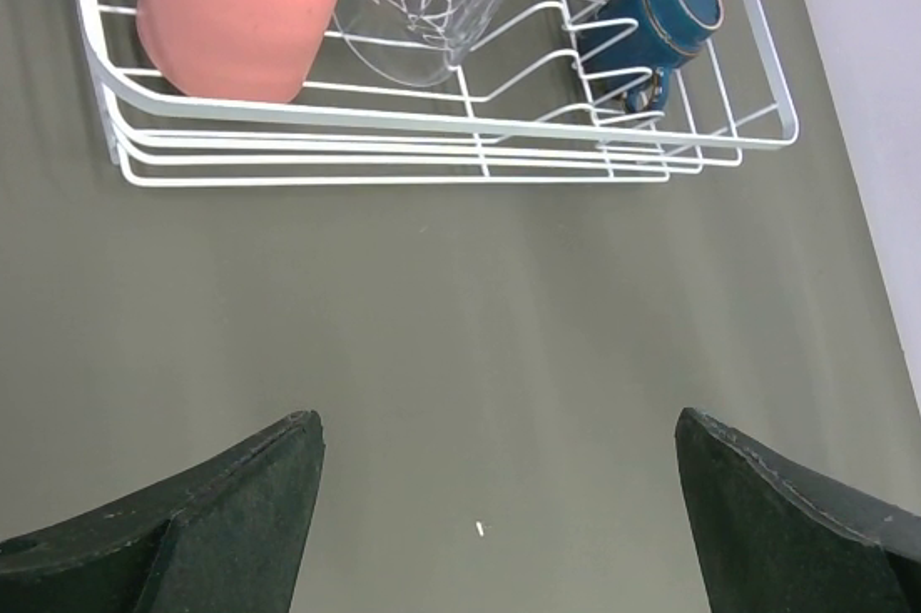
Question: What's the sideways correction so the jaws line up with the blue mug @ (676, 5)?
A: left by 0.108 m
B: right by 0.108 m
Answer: B

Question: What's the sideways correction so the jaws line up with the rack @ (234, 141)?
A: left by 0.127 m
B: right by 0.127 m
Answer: A

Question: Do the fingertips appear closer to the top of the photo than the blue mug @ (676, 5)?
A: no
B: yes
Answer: A

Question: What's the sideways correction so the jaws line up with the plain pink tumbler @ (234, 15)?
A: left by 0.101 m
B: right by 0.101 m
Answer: A

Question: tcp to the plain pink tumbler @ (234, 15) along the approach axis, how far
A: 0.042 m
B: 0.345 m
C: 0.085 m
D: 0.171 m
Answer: D

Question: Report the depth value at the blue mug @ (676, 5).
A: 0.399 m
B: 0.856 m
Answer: A

